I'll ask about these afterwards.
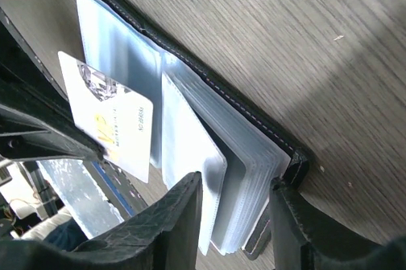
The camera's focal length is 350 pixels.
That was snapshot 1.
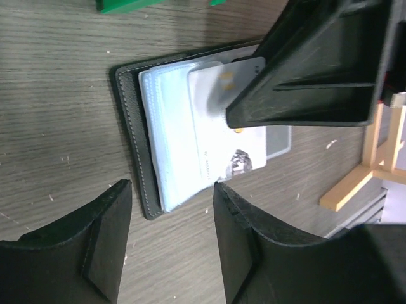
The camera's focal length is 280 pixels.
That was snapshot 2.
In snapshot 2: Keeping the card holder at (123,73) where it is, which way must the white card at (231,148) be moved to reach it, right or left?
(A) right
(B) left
B
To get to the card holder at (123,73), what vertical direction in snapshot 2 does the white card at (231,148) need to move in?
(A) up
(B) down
A
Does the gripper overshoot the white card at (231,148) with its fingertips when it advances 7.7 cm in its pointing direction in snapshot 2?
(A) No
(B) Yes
B
